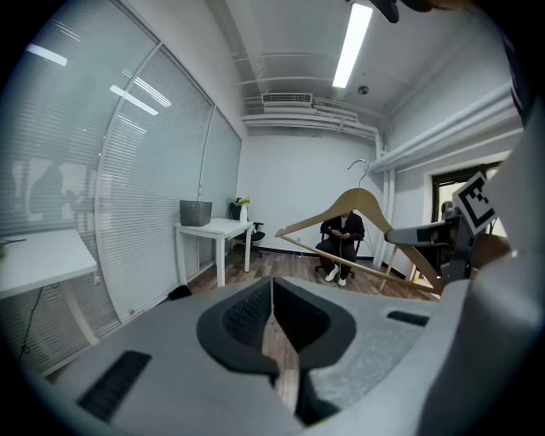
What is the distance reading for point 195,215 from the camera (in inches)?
42.62

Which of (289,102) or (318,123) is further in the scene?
(318,123)

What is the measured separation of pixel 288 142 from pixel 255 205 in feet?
5.323

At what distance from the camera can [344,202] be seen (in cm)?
25.3

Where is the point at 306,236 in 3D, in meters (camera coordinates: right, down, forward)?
(0.742, 0.443, 2.684)

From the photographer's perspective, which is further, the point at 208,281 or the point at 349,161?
the point at 349,161

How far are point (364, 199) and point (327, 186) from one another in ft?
8.730

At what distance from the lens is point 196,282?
1.364m

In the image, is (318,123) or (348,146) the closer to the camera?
(318,123)

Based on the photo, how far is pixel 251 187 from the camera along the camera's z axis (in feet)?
9.126

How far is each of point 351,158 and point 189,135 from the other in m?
3.079

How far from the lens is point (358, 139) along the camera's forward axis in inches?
96.98

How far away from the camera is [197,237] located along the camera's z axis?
59.80 inches

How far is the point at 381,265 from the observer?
6.974ft

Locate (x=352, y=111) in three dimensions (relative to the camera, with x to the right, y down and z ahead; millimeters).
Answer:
(1679, -2164, 1943)

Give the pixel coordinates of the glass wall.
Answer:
(128, 197)

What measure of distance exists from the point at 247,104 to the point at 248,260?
3176 mm

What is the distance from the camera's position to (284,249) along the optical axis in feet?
8.976
